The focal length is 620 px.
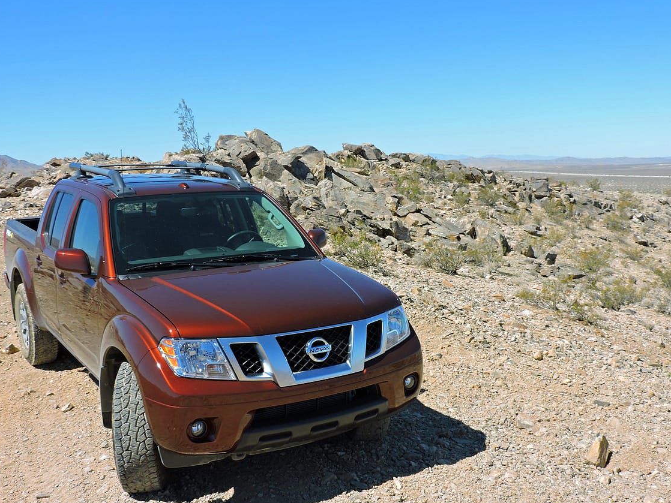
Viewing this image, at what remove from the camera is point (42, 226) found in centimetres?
552

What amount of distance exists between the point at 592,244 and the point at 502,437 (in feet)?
49.2

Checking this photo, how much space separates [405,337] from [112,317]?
1809 millimetres

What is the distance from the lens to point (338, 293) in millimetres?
3805

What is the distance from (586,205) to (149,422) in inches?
921

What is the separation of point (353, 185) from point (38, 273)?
13403mm

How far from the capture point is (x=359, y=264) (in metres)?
9.92

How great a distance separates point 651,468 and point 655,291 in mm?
9474

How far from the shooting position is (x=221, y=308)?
3440mm

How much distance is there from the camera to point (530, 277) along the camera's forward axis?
476 inches

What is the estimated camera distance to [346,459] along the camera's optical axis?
4.18 metres

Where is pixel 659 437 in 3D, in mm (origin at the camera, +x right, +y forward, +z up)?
(2433, 4675, -1396)

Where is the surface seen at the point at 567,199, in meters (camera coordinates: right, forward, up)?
(9.20, 24.78, 2.07)

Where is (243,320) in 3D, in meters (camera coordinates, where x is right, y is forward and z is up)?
(-0.49, 3.34, -0.37)

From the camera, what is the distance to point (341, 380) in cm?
344

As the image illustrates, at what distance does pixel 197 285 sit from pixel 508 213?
18.1m

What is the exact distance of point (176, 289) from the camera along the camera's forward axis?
3687 millimetres

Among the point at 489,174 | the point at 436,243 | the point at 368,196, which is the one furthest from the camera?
the point at 489,174

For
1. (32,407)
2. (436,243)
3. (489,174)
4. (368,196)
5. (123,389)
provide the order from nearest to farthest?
(123,389) < (32,407) < (436,243) < (368,196) < (489,174)

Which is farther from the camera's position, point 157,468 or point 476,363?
point 476,363

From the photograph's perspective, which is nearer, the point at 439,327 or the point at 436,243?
the point at 439,327

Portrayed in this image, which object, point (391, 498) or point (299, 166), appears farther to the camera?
point (299, 166)

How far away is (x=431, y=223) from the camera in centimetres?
1581
